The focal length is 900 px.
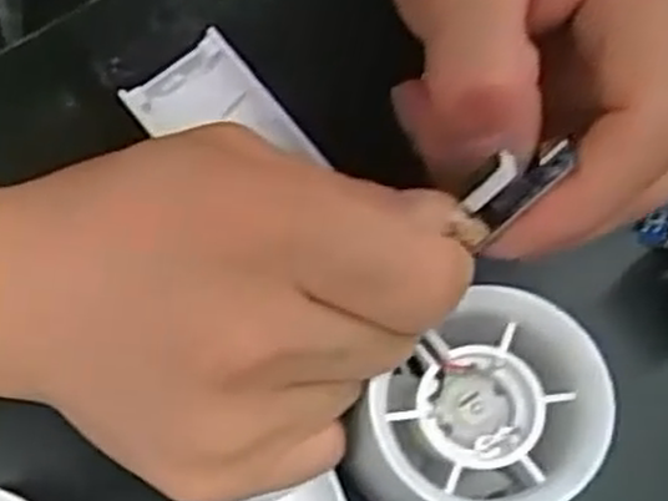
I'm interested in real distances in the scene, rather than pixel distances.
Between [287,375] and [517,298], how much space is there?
0.072m

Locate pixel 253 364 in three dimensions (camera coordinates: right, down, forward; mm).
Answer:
(-17, 23, 184)

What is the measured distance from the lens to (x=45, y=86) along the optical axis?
29.4cm

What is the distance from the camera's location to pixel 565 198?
21.5cm

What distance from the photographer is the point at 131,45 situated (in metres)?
0.300

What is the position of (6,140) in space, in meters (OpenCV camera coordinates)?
(-0.106, -0.036, 0.287)

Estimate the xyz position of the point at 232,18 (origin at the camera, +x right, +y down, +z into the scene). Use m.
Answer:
(-0.034, -0.074, 0.306)

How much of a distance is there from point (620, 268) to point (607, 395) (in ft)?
0.292

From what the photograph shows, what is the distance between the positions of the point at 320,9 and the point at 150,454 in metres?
0.177

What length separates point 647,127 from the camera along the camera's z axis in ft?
0.704

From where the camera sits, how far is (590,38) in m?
0.222

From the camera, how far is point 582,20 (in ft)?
0.735

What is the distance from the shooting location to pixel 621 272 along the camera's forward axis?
31.0 centimetres

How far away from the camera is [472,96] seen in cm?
21.3

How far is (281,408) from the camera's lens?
19.4cm
